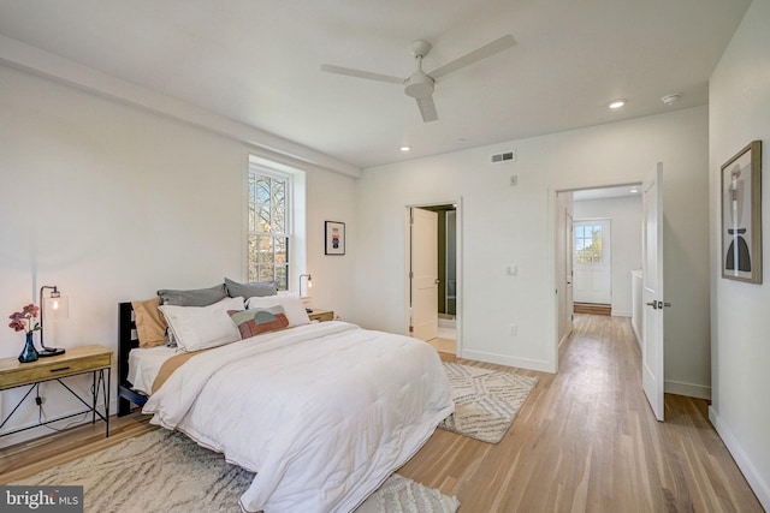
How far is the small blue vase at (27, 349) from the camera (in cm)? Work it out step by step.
Edges: (27, 331), (33, 361)
Physical span ≈ 20.1 cm
Apparent span = sqrt((33 - 27)^2 + (361 - 331)^2) = 31 px
Focal length ≈ 350 px
Depth = focal length * physical span / apparent span = 350 * 20.1 / 31 = 226.9 cm
